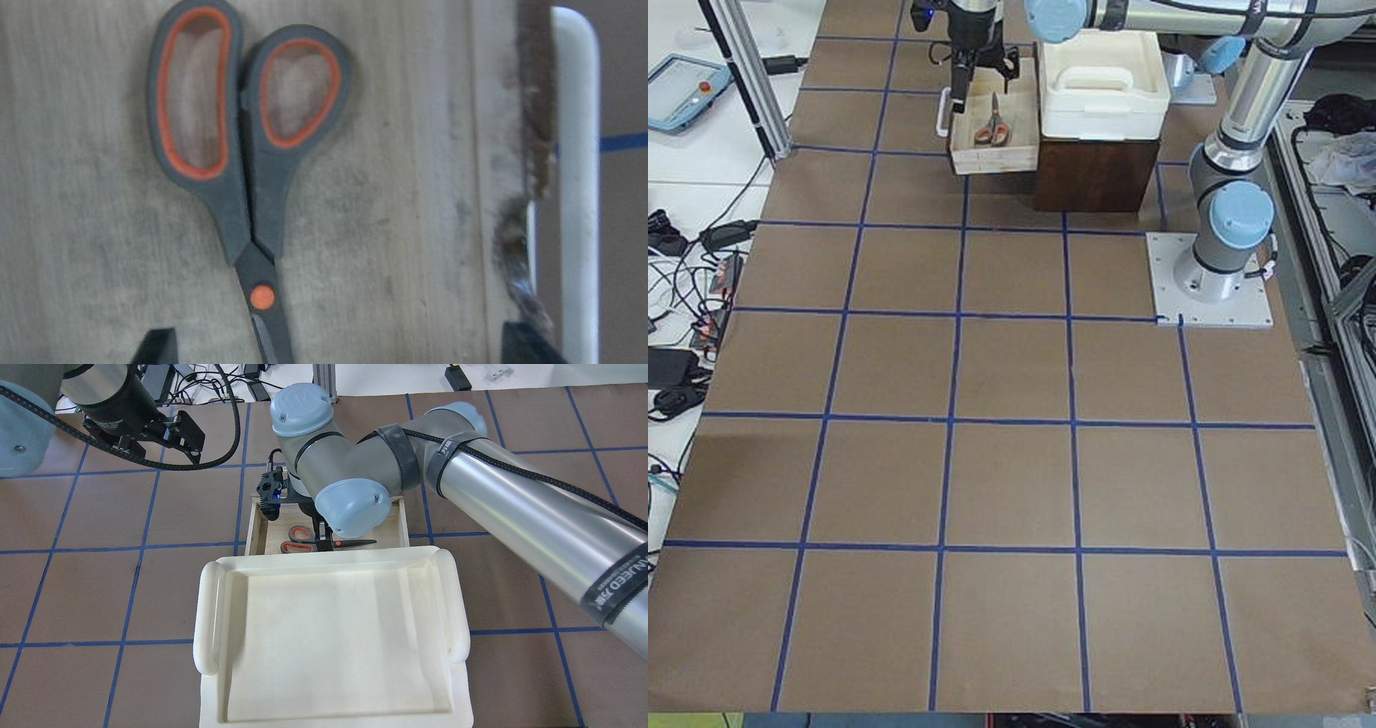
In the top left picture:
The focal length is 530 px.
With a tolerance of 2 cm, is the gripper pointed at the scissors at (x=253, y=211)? No.
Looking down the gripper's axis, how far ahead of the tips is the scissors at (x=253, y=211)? Around 6.0 cm to go.
